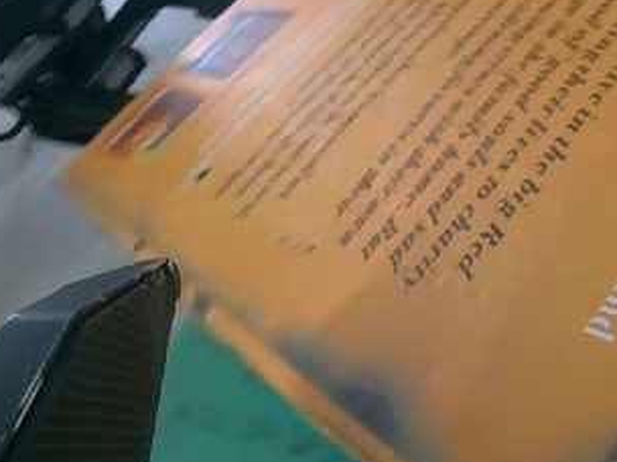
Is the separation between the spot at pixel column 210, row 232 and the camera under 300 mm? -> Yes
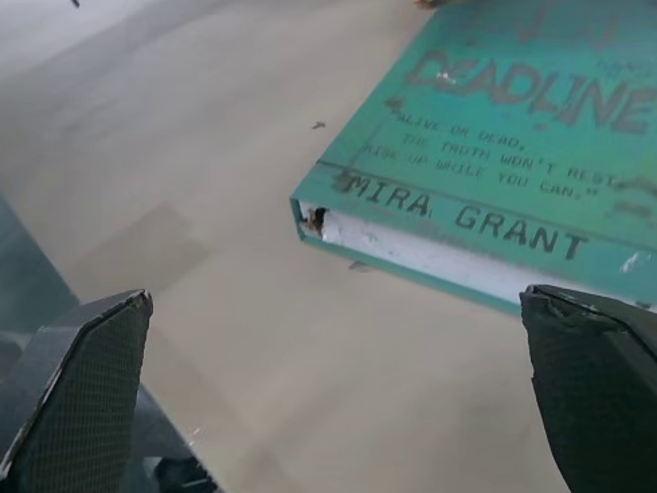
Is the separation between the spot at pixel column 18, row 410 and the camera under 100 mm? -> Yes
